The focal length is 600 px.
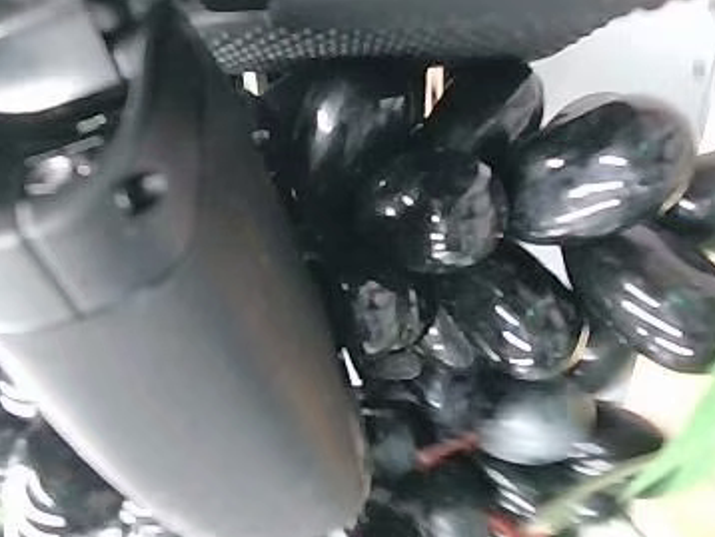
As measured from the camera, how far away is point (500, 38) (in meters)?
0.077

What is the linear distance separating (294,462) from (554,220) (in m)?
0.053

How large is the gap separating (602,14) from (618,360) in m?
0.069

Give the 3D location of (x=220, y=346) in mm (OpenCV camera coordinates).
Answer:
(-15, 9, 66)

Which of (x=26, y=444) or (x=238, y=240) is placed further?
(x=26, y=444)

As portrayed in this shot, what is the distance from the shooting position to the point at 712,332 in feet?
0.342

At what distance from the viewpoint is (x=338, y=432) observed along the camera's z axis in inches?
3.37

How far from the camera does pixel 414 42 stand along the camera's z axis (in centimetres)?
7.7

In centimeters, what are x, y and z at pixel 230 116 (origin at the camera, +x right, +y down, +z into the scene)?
(-1.4, -1.7, 6.5)

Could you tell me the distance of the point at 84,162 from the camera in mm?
54

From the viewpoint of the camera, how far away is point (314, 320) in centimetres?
8.0

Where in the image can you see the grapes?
(512, 298)

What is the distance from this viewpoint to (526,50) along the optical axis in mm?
81

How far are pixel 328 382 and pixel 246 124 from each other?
3.7cm

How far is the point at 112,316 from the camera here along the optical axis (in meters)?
0.059
